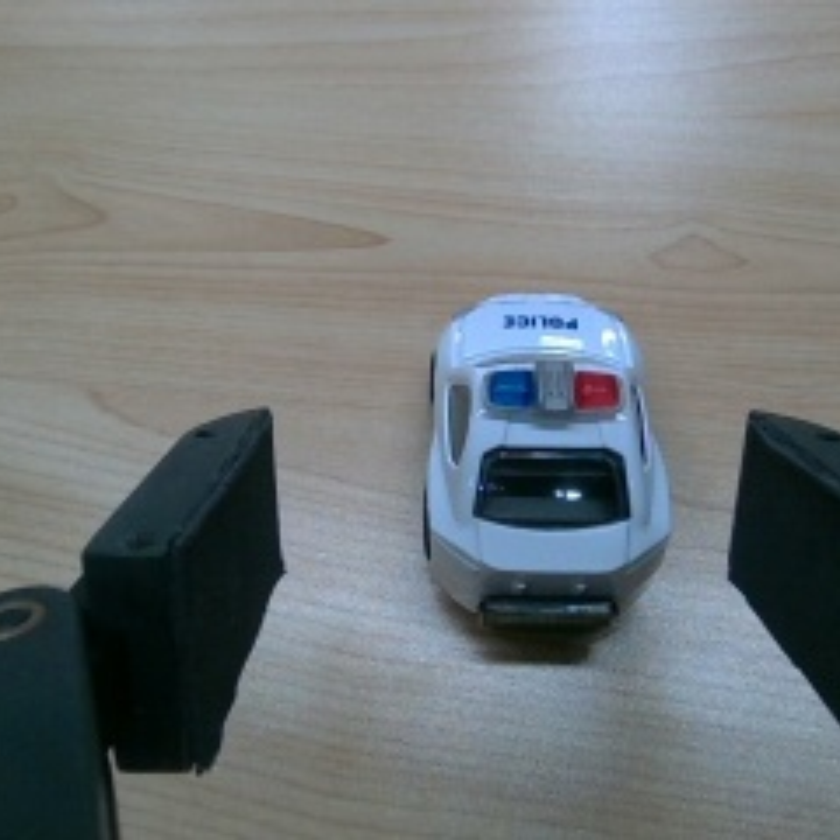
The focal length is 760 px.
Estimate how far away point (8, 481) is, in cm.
15.7
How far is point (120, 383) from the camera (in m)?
0.167
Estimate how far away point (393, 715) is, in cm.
13.2
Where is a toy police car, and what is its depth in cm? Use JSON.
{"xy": [547, 474], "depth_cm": 12.0}
